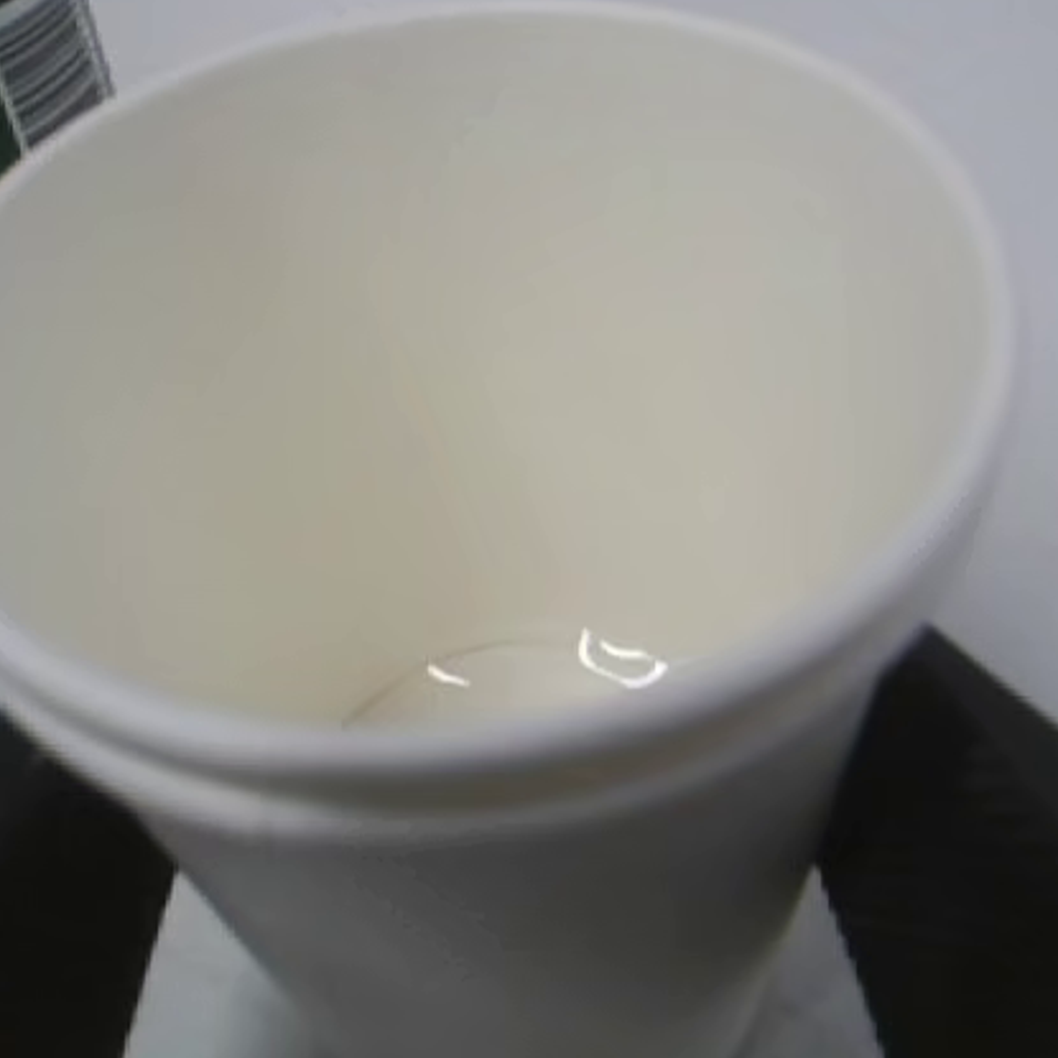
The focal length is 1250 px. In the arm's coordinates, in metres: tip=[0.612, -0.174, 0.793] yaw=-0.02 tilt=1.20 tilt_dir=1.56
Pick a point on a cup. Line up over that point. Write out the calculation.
Cup: pixel (457, 350)
Where the gripper would land: (502, 829)
Error right in the image: about -0.003 m
Error up in the image: about 0.022 m
Image right, in the arm's axes = (cos(yaw), sin(yaw)) = (cos(-0.02), sin(-0.02)) = (1.000, -0.020)
Image up, in the arm's axes = (-sin(yaw), cos(yaw)) = (0.020, 1.000)
Move = error right * image right + error up * image up = -0.003 * (1.000, -0.020) + 0.022 * (0.020, 1.000) = (-0.003, 0.022) m
Target = tip + move = (0.612, -0.174) + (-0.003, 0.022) = (0.609, -0.152) m
Distance to move = sqrt((-0.003)^2 + 0.022^2) = 0.022 m
Lined up to begin with (within 0.02 m)? 0.022 >= 0.02, so no
